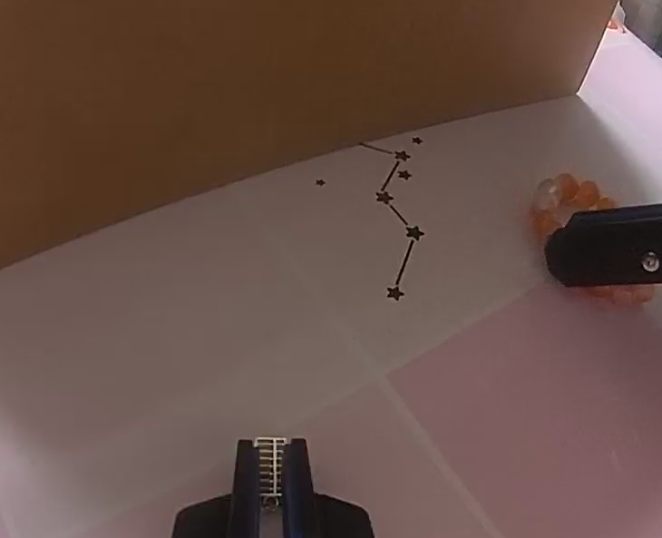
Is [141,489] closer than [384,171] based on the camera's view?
Yes

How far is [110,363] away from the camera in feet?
0.480

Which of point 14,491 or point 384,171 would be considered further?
point 384,171

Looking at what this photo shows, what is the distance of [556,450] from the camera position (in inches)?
5.86

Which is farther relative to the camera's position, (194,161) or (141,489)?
(194,161)

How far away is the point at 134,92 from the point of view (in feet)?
0.465

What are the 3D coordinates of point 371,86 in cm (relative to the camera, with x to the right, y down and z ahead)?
(1.6, -6.5, 19.3)

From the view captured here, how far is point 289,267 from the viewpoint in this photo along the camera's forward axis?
0.175 metres

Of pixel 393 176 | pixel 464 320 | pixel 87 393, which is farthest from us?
pixel 393 176

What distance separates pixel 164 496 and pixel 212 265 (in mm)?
74

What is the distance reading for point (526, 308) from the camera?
0.588ft

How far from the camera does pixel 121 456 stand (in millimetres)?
130

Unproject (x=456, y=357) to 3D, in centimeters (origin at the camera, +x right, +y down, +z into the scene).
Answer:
(3.8, 2.6, 16.4)

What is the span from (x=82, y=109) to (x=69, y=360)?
71 millimetres

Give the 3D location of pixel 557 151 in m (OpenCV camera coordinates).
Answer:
(0.104, -0.055, 0.238)

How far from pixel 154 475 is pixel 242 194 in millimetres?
102

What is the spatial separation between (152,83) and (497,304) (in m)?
0.126

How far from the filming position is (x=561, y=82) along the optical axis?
0.847ft

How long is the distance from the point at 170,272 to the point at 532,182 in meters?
0.149

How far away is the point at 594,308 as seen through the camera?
0.185 metres

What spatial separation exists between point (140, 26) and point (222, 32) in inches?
0.96

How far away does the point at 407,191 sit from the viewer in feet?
0.671

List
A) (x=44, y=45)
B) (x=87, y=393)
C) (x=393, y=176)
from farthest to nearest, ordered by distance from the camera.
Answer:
1. (x=393, y=176)
2. (x=87, y=393)
3. (x=44, y=45)
